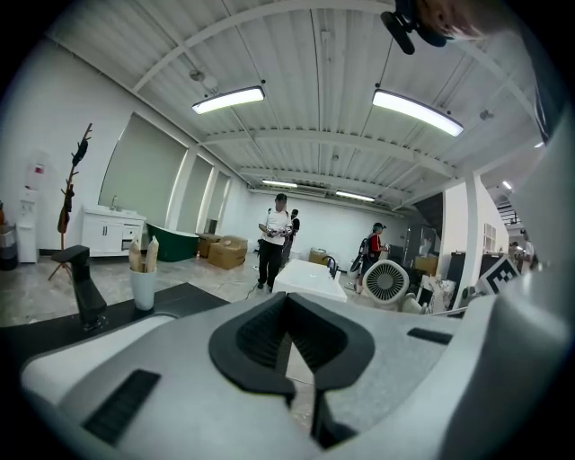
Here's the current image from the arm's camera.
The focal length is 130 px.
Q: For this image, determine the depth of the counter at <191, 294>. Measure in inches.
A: 16.9 in
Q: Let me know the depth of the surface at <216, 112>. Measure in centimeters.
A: 182.7 cm
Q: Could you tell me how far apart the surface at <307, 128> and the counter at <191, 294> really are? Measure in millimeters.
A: 2640 mm
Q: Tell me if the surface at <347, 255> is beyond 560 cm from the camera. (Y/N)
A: N
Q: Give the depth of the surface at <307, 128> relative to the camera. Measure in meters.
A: 2.015 m
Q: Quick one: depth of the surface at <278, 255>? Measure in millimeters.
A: 2179 mm
